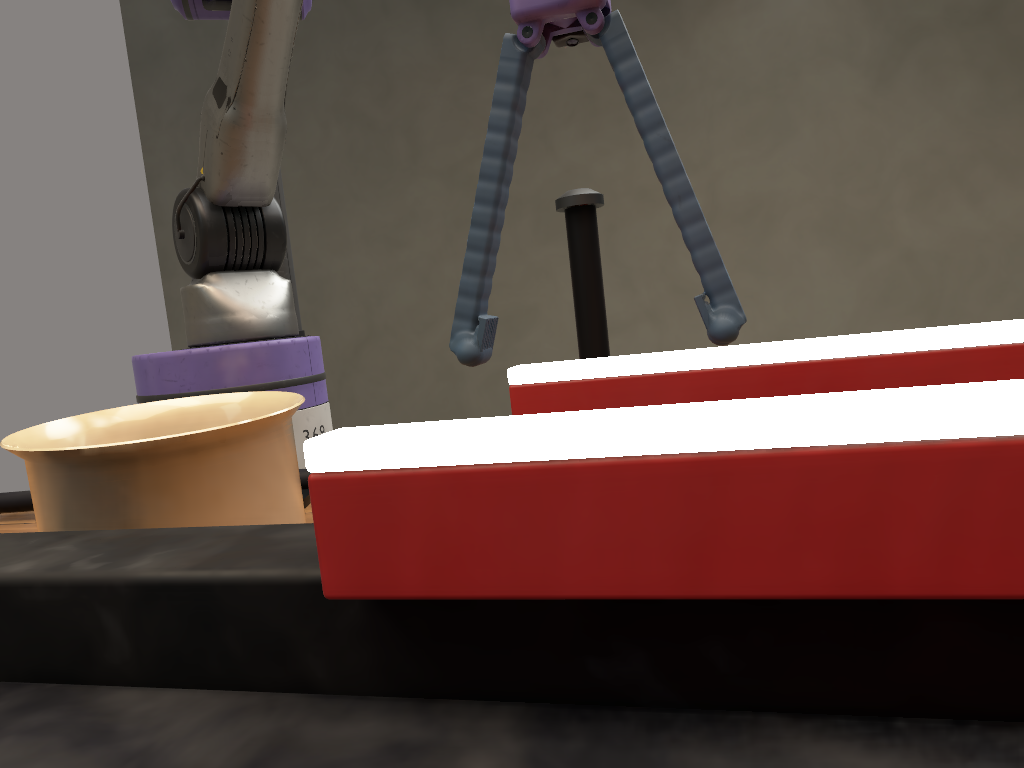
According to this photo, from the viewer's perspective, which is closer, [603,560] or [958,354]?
[603,560]

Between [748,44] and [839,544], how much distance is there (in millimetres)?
4547

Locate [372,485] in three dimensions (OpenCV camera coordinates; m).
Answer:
(-0.039, 0.029, 0.204)

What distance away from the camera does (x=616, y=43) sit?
575 mm

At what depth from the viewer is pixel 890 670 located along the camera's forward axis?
19.2cm

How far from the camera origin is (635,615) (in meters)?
0.209

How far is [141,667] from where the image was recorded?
0.259 m

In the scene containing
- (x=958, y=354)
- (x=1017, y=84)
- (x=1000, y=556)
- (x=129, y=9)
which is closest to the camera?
(x=1000, y=556)

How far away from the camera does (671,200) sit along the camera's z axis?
0.580 metres

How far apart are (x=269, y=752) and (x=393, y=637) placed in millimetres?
47

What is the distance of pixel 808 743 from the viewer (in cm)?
18.0

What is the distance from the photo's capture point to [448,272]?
15.427 feet

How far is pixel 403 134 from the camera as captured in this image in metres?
4.675

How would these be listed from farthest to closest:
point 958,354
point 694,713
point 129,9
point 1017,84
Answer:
point 129,9 → point 1017,84 → point 958,354 → point 694,713

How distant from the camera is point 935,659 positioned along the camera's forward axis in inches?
7.45

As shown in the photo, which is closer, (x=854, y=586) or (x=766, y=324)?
(x=854, y=586)

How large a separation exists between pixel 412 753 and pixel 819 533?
0.120 m

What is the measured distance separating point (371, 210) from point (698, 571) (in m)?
4.860

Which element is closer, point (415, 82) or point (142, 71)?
point (415, 82)

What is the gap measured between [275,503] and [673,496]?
313 millimetres

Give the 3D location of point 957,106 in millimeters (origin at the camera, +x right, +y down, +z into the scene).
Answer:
(2365, -1473, 3855)

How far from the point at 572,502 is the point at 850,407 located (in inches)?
2.79

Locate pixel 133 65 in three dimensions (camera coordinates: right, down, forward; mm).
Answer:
(-2678, -2253, 5137)
